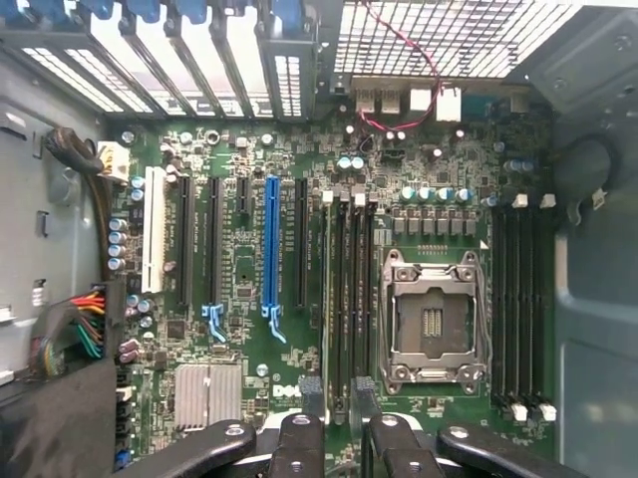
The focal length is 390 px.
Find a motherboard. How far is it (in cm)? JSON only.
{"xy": [335, 249], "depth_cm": 28.7}
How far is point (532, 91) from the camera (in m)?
0.272
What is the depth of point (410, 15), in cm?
19.2
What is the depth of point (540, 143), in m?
0.297
